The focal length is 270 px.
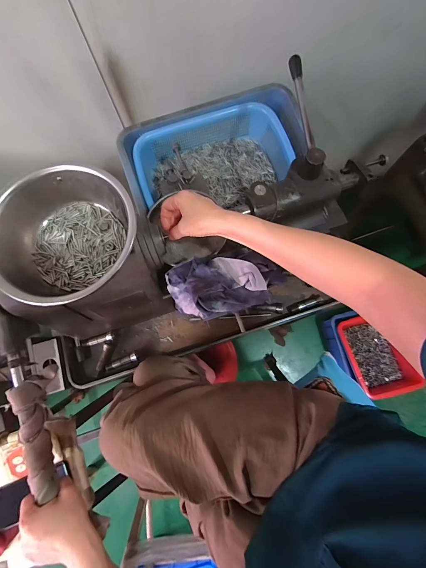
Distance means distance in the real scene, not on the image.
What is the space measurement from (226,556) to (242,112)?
827 mm

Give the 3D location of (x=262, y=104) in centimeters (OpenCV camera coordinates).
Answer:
(11.3, -41.1, 61.4)

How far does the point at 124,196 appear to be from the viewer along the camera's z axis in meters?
0.334

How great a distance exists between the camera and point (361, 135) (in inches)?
41.72

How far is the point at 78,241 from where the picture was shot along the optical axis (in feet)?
1.232

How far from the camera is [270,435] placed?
0.383m

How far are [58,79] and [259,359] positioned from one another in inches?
47.35

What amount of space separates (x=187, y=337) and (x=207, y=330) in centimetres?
5.1

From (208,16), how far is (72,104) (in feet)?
1.198

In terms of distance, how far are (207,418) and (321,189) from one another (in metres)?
0.405

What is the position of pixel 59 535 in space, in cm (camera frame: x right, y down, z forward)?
(-19.1, 31.3, 33.3)

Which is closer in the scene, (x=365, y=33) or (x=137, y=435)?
(x=137, y=435)

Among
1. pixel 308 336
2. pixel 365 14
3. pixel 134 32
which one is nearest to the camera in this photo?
pixel 134 32

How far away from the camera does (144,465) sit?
1.155 feet

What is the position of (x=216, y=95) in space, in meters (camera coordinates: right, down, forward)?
(0.008, -0.479, 0.681)

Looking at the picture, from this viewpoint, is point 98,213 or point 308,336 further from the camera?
point 308,336

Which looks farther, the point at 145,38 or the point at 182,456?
the point at 145,38

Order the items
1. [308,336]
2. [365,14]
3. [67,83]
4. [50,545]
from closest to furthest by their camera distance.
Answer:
[50,545] < [67,83] < [365,14] < [308,336]

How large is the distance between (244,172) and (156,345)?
1.548ft

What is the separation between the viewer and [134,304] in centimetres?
51.0

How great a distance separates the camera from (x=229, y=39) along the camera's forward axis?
1.910 feet

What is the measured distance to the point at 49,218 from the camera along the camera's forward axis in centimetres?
38.4

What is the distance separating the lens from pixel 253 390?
445 millimetres
